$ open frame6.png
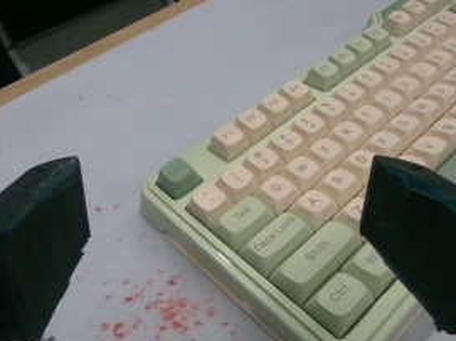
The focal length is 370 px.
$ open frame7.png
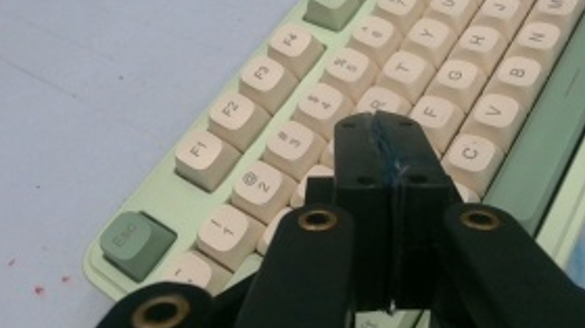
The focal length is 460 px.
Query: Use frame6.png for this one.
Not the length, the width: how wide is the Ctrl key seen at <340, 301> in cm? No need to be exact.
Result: 2
